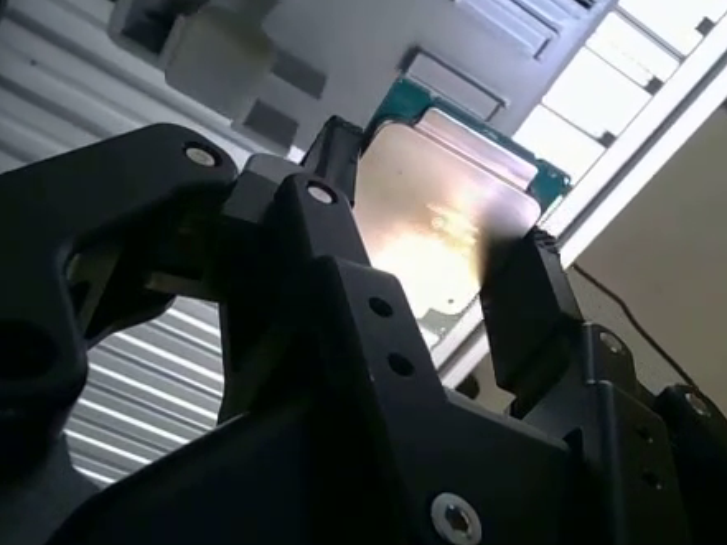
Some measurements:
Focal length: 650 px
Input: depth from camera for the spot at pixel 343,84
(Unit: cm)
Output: 35.4
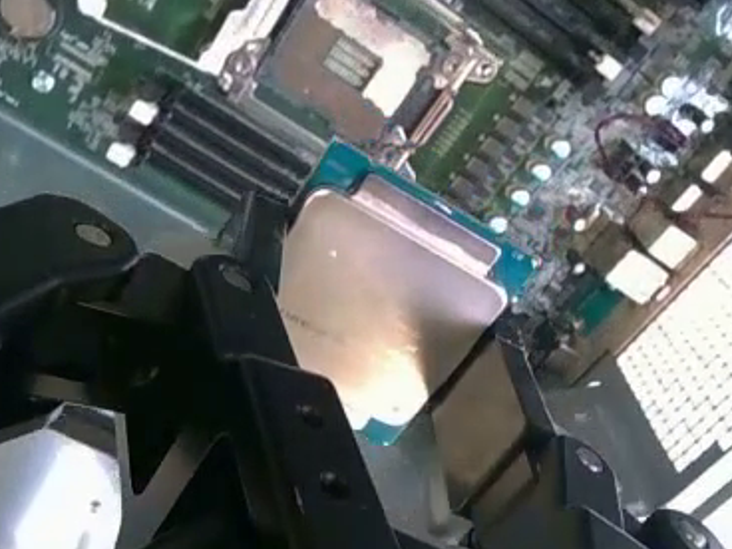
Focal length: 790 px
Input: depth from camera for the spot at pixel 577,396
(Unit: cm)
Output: 33.4
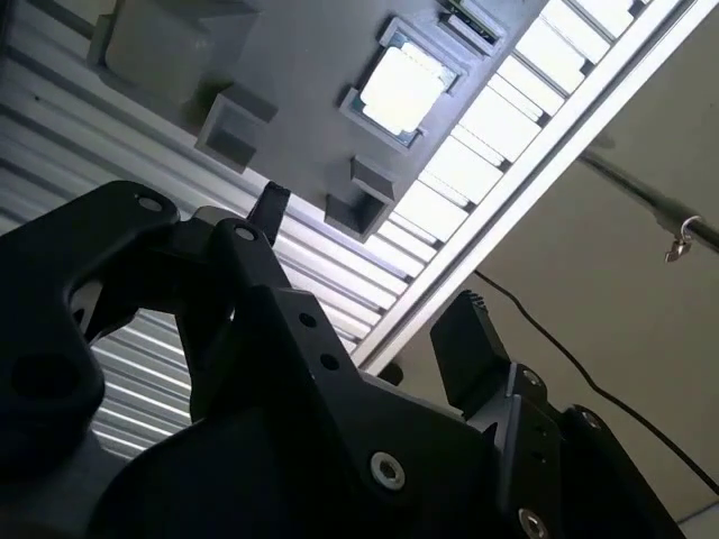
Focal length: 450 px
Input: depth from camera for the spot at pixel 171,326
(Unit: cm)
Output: 40.2
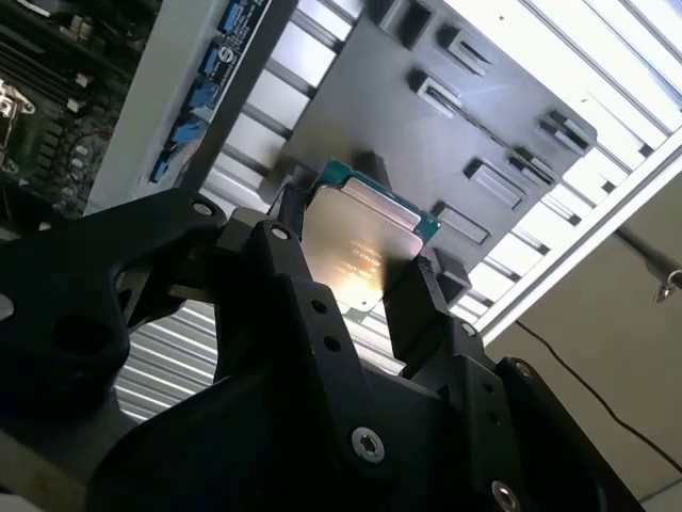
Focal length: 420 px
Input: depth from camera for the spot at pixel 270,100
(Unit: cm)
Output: 33.8
